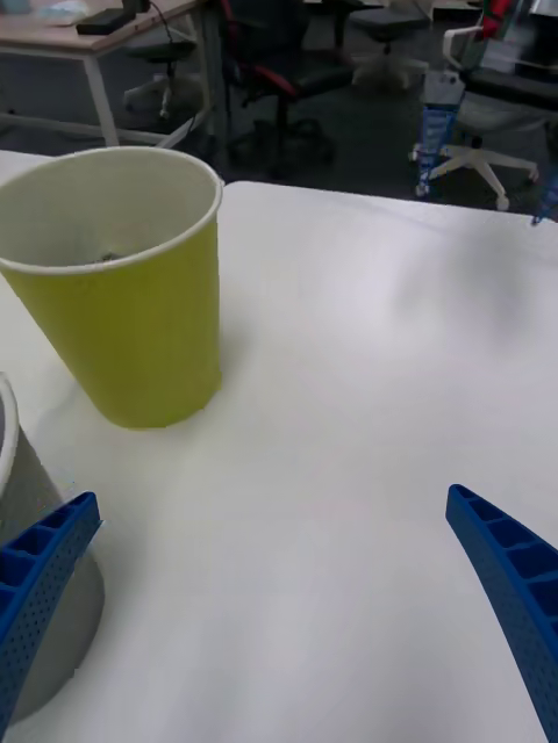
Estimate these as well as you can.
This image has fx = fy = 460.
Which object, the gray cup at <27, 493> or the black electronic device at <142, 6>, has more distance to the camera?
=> black electronic device
